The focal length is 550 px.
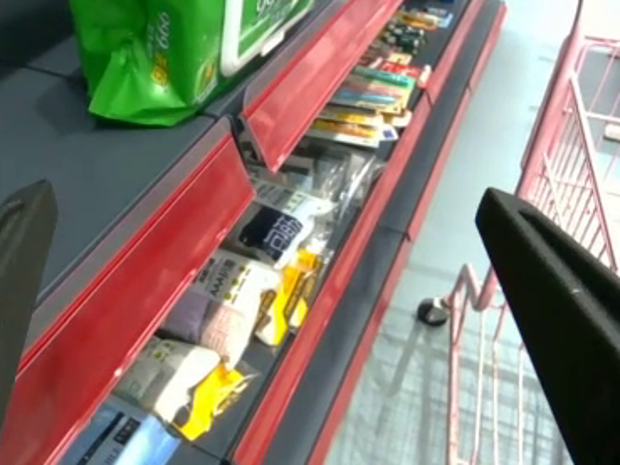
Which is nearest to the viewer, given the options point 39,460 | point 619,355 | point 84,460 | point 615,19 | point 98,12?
point 619,355

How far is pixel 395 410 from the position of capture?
1.191 meters

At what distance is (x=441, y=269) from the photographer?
1.479 meters

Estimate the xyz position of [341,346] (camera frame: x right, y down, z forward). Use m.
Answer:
(0.061, 0.225, 1.137)

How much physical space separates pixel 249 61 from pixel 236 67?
0.015 metres

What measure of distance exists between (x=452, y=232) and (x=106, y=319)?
1440 mm

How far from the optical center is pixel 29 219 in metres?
0.105

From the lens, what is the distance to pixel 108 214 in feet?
0.759

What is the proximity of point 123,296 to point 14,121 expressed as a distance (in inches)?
5.17

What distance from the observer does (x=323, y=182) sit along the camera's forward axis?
2.799 ft

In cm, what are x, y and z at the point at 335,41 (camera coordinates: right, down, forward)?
(1.7, -13.4, 40.0)

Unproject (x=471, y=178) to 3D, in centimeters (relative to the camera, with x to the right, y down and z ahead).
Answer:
(47.0, -16.0, 174.6)

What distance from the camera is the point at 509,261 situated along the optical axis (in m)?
0.122

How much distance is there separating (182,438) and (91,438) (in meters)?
0.095

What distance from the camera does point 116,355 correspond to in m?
0.219

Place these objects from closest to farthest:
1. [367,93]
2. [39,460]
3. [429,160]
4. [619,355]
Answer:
1. [619,355]
2. [39,460]
3. [367,93]
4. [429,160]

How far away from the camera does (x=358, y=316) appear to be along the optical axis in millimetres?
1196

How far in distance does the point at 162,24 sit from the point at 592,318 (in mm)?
216

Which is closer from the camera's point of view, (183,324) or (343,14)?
(343,14)

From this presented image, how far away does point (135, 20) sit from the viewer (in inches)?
9.88

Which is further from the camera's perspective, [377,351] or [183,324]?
[377,351]

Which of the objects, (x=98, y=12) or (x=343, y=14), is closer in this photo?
(x=98, y=12)

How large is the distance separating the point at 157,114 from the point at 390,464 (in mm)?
1001
